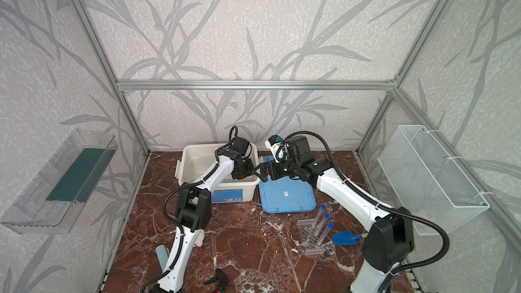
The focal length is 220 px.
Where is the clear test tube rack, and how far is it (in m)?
(307, 239), 0.915 m
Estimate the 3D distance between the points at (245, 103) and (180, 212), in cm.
62.8
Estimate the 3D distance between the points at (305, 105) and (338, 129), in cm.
25.0
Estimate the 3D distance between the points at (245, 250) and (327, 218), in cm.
33.9
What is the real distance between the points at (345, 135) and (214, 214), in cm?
81.4
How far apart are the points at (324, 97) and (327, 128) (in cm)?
20.2
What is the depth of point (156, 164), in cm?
118.1
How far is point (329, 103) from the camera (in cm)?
107.3
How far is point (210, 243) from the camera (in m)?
0.907
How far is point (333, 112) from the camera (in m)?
1.110
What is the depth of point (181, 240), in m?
0.654
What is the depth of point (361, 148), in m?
1.252
